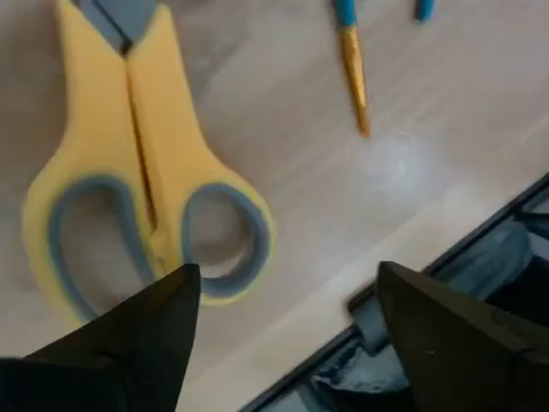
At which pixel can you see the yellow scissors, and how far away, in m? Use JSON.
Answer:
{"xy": [138, 183], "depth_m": 0.091}

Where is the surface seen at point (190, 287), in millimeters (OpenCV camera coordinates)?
(-22, 21, 94)

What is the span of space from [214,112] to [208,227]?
0.128 feet

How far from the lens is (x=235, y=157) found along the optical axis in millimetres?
115

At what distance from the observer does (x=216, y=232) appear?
12.7cm

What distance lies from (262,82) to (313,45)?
1.9 centimetres

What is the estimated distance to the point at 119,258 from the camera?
0.372 ft

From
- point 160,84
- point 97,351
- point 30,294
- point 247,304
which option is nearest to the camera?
point 97,351

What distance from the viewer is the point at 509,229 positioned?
22.5 centimetres

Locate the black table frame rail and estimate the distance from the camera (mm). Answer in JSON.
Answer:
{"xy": [506, 211], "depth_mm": 218}

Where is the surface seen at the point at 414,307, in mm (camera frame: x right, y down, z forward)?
(32, 23, 87)

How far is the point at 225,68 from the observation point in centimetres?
10.0

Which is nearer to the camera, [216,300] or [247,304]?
[216,300]

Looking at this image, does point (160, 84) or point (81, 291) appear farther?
point (81, 291)

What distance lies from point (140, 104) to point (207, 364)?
122 mm

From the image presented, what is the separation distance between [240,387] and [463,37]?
0.179 metres

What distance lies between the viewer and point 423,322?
0.084 metres

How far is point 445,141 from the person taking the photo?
0.528 ft

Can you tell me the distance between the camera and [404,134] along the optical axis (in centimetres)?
14.7
